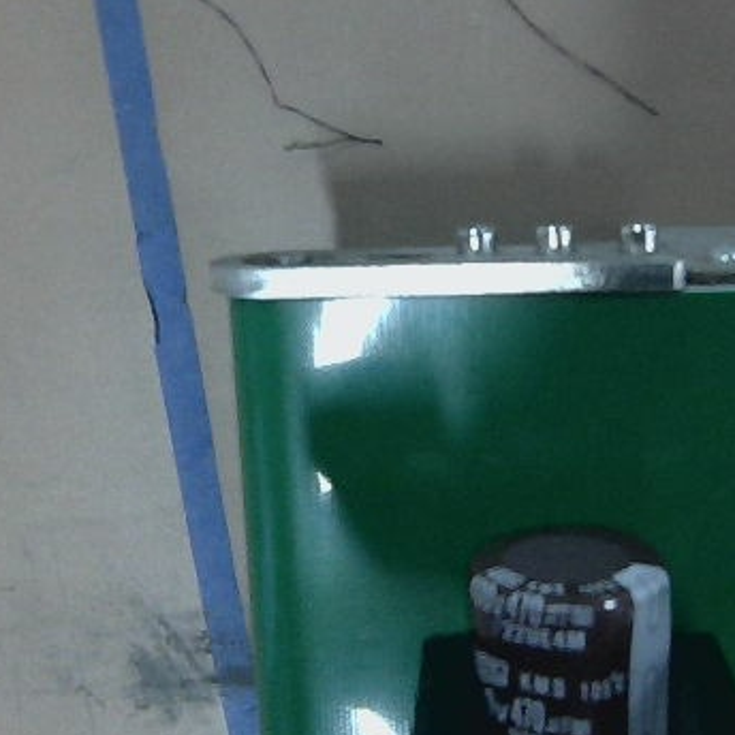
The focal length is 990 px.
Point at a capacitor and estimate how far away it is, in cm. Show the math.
Pixel: (567, 603)
Edges: (477, 690), (667, 690)
Size in the image = 667 - 477 = 190 px
Real size ≈ 2.8 cm
Distance from the camera = focal length · real size / size in the image = 990 · 2.8 / 190 = 14.6 cm
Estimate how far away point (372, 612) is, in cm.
17.9
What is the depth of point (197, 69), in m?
0.23
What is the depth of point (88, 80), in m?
0.23
